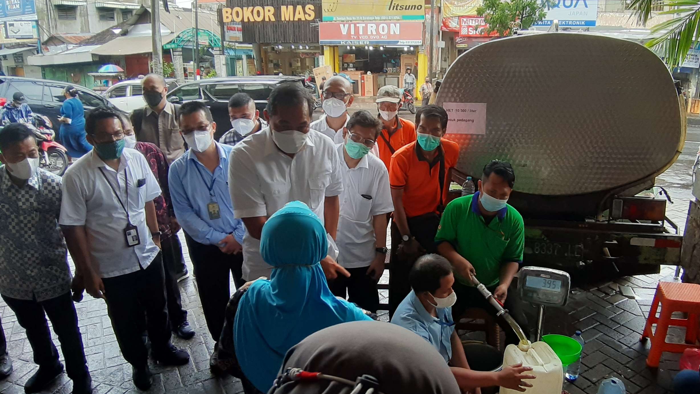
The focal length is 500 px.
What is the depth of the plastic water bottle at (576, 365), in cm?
336.3
